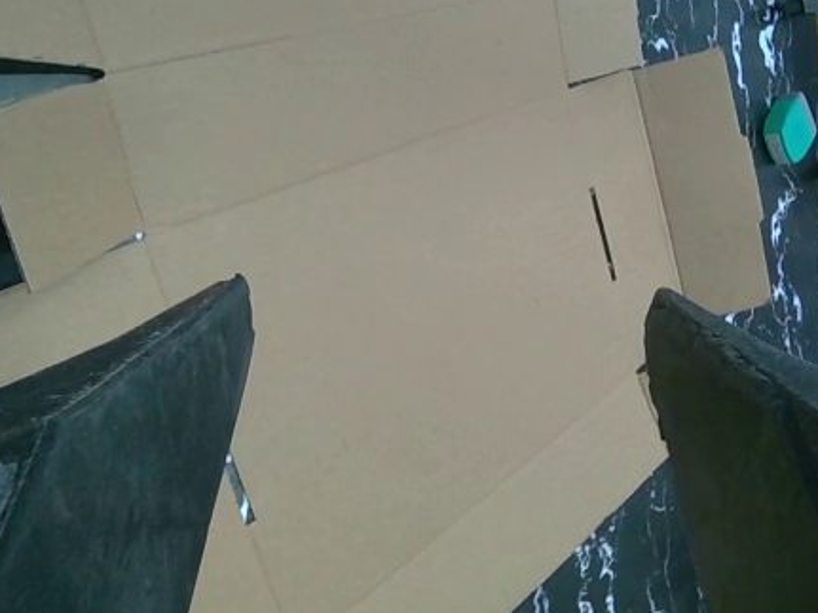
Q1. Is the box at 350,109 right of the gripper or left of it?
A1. left

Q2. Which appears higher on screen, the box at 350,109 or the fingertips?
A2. the box at 350,109

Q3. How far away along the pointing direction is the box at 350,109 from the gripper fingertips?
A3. 6.6 inches

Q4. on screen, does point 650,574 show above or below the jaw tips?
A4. below

